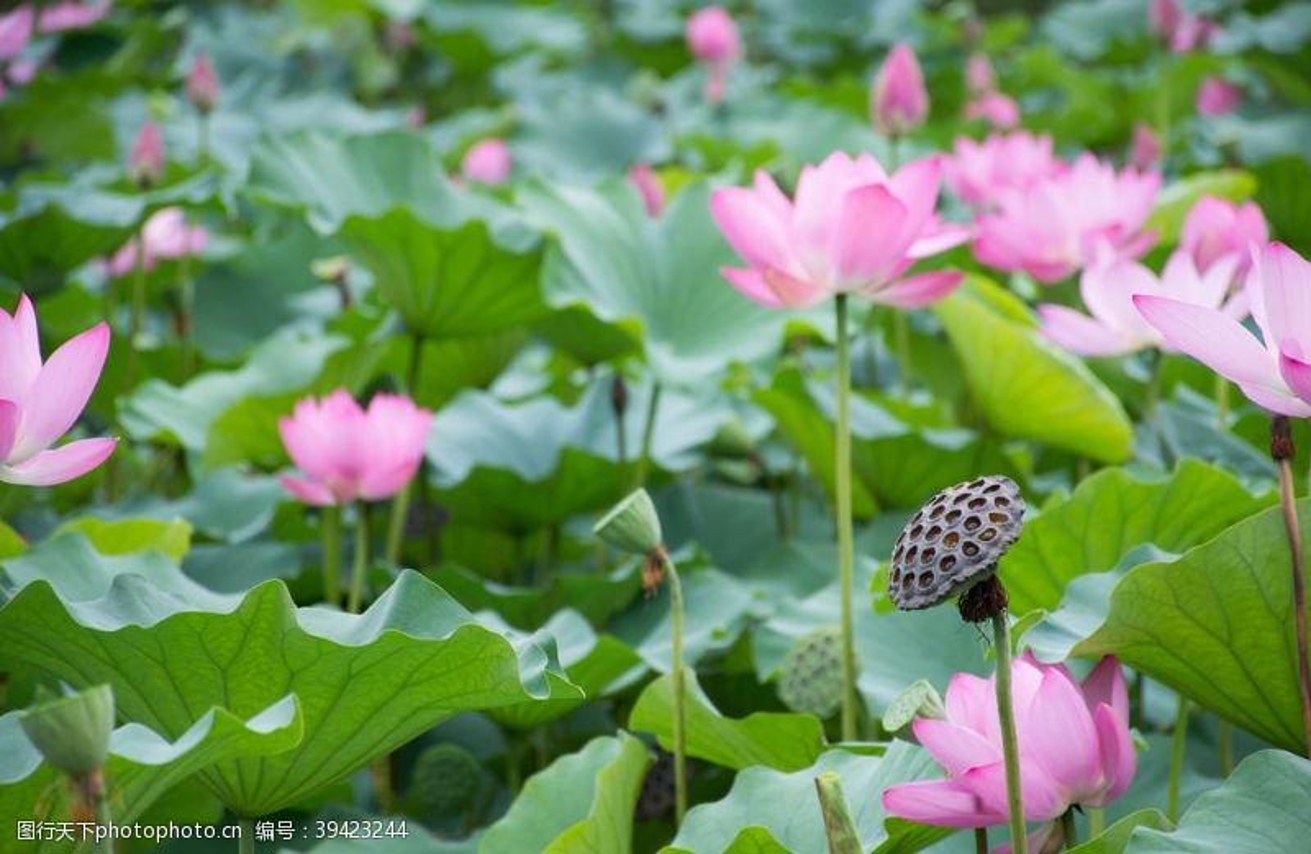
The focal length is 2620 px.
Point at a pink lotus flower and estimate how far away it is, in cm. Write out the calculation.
Pixel: (838, 235)
Edge pixels: (726, 235), (966, 231)
Size in the image = √((966 − 726)² + (235 − 231)²) = 240 px
Real size ≈ 19.5 cm
Distance from the camera = focal length × real size / size in the image = 2620 × 19.5 / 240 = 212.9 cm
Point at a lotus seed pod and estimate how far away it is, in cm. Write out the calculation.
Pixel: (954, 541)
Edge pixels: (892, 599), (1016, 486)
Size in the image = √((1016 − 892)² + (599 − 486)²) = 168 px
Real size ≈ 10.7 cm
Distance from the camera = focal length × real size / size in the image = 2620 × 10.7 / 168 = 166.9 cm
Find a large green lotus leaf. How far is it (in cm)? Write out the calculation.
Pixel: (553, 451)
Edge pixels: (435, 471), (720, 422)
Size in the image = √((720 − 435)² + (471 − 422)²) = 289 px
Real size ≈ 29.8 cm
Distance from the camera = focal length × real size / size in the image = 2620 × 29.8 / 289 = 270.2 cm
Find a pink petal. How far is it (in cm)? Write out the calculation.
Pixel: (1211, 341)
Edge pixels: (1134, 297), (1282, 382)
Size in the image = √((1282 − 1134)² + (382 − 297)²) = 171 px
Real size ≈ 11.5 cm
Distance from the camera = focal length × real size / size in the image = 2620 × 11.5 / 171 = 176.2 cm
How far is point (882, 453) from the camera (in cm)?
259.0
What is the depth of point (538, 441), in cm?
271.7
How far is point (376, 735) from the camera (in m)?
1.87
